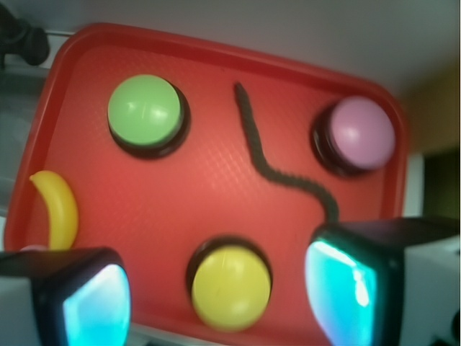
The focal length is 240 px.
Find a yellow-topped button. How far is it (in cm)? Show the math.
Pixel: (230, 287)
Edge pixels: (219, 237), (242, 330)
Span in pixels = √((242 - 219)² + (330 - 237)²) = 96 px
Physical span ≈ 8.6 cm
Distance from the camera = focal length · physical span / span in pixels = 240 · 8.6 / 96 = 21.5 cm
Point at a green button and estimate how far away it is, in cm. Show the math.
Pixel: (143, 112)
Edge pixels: (108, 110), (181, 110)
Span in pixels = 181 - 108 = 73 px
Physical span ≈ 7.1 cm
Distance from the camera = focal length · physical span / span in pixels = 240 · 7.1 / 73 = 23.3 cm
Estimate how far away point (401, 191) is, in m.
0.25
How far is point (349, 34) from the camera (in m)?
0.22
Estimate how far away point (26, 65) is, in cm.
26.6
